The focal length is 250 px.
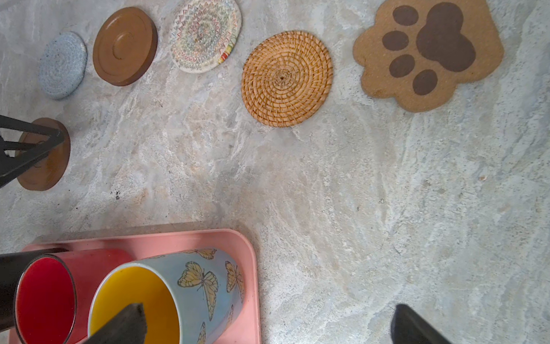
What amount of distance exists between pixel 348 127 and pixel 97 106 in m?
0.36

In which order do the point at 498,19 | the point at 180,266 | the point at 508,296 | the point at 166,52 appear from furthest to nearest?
the point at 166,52
the point at 498,19
the point at 508,296
the point at 180,266

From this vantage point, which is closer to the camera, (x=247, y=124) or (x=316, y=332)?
(x=316, y=332)

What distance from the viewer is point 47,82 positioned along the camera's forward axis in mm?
401

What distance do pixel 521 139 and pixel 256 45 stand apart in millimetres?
279

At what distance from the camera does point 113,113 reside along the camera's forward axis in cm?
36.2

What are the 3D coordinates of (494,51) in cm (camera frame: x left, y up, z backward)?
(-19.7, 10.1, -24.2)

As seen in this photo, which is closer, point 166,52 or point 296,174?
point 296,174

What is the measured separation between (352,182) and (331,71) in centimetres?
11.5

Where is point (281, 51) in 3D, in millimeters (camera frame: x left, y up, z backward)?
(-6, 131, -299)

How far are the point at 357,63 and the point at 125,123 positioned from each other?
0.31 metres

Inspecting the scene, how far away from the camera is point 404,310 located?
9.1 cm

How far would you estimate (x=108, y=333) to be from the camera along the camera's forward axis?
7.4 centimetres

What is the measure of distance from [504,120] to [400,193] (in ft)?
0.34

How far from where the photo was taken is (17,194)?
1.293 feet

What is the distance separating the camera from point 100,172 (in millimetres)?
352

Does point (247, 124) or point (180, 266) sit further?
point (247, 124)

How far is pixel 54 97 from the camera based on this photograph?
1.284ft

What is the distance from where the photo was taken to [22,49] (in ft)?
1.45

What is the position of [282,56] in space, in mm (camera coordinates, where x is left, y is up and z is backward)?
(-7, 126, -298)

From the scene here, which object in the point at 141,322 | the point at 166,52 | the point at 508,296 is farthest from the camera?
the point at 166,52

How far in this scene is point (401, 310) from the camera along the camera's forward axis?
0.09 metres

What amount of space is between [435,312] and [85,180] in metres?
0.45
